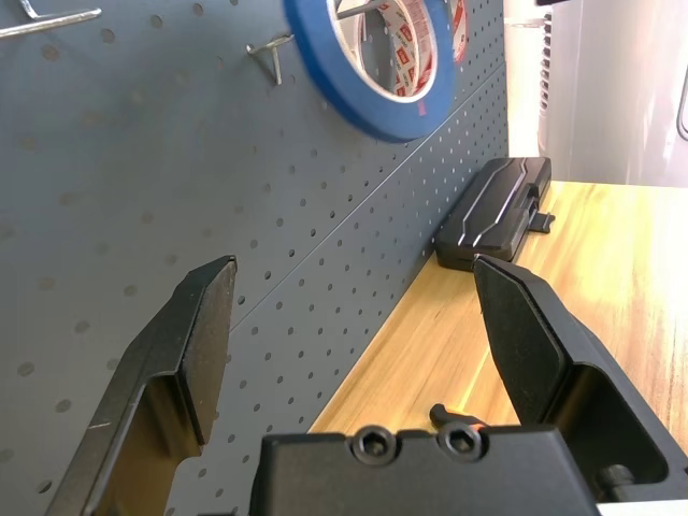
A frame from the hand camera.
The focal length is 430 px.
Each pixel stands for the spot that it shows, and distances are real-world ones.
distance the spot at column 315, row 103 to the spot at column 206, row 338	9.3 inches.
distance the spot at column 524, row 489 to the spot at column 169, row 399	2.5 inches.
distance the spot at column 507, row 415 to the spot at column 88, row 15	13.4 inches.
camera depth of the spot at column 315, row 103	11.6 inches.
